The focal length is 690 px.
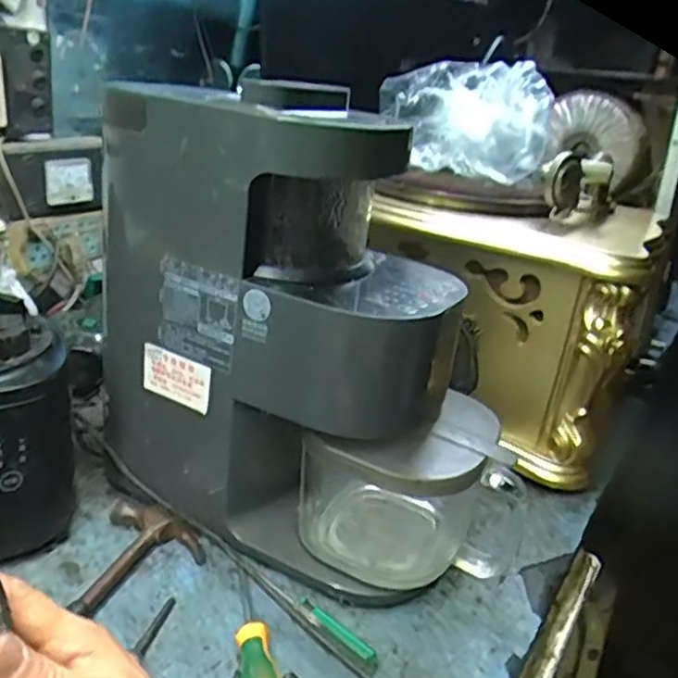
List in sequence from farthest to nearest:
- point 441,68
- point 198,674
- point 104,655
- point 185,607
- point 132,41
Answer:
point 132,41
point 441,68
point 185,607
point 198,674
point 104,655

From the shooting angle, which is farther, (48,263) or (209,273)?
(48,263)

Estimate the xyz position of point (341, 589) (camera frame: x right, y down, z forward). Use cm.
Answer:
(0.2, 20.8, 57.4)

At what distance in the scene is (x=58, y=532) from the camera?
1.987 feet

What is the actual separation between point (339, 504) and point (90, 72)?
728 mm

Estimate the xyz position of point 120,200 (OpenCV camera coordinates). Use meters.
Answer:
(-0.179, -0.114, 0.567)

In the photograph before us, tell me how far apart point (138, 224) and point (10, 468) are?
215mm

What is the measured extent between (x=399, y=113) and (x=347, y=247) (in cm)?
36.8

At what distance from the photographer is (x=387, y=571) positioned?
0.583m

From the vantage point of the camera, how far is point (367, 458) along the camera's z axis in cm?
53.2

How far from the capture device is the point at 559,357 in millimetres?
750

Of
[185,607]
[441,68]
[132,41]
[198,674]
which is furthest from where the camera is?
[132,41]

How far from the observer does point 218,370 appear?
563 millimetres

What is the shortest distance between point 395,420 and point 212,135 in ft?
0.868

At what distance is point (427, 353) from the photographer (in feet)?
1.829

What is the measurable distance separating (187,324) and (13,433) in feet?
0.508

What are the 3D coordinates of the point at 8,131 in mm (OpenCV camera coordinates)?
(-422, -266, 884)

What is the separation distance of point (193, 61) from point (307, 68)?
23.0 cm

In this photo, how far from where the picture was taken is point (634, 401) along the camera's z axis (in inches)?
44.60

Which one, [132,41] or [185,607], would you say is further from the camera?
[132,41]

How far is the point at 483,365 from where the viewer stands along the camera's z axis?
79.9cm

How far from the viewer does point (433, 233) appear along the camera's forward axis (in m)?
0.807

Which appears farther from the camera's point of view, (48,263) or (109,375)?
(48,263)
